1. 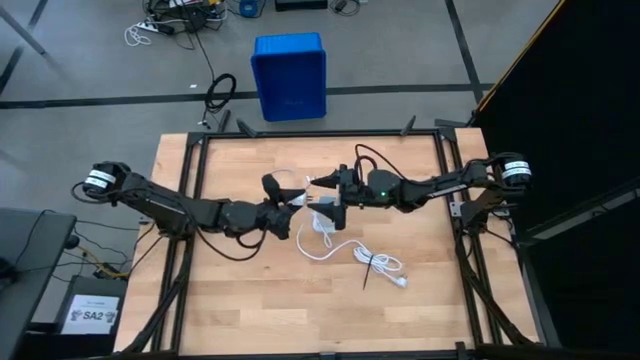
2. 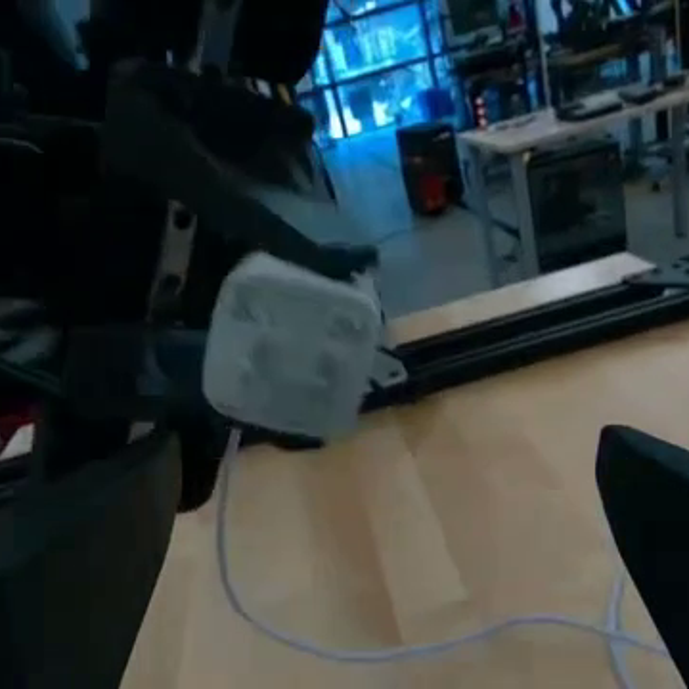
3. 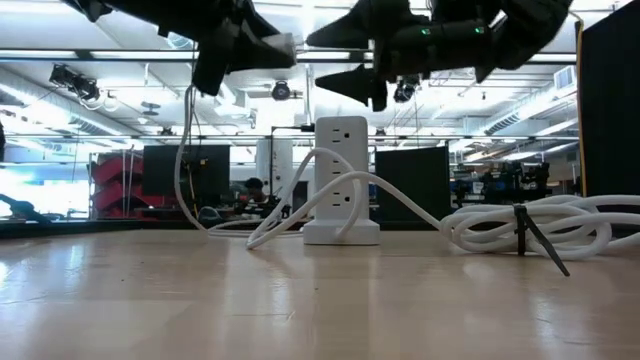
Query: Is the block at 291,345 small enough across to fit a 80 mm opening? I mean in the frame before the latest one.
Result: yes
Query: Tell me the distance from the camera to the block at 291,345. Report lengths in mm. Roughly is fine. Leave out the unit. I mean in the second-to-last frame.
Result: 123
